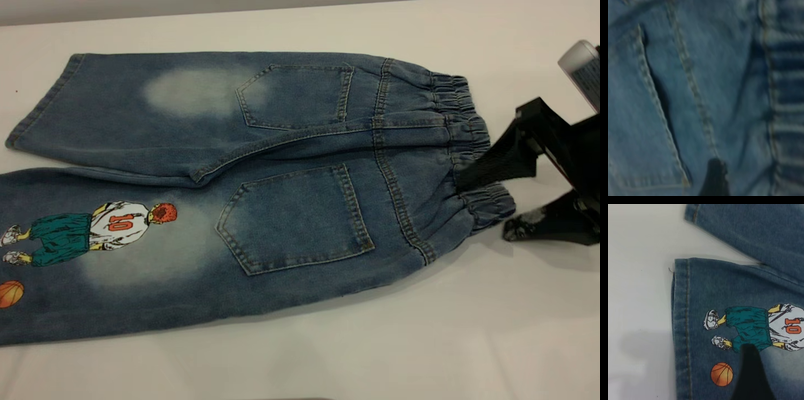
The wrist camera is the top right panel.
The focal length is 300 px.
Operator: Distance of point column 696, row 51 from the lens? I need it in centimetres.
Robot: 17.2 centimetres, roughly.
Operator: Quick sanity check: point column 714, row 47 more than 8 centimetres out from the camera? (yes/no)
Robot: yes
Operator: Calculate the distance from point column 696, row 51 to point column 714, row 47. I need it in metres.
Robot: I get 0.015 metres.
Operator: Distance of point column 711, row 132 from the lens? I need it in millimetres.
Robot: Somewhere near 182 millimetres.
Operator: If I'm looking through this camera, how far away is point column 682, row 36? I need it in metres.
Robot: 0.177 metres or so.
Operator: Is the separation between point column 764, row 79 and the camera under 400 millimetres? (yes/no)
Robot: yes
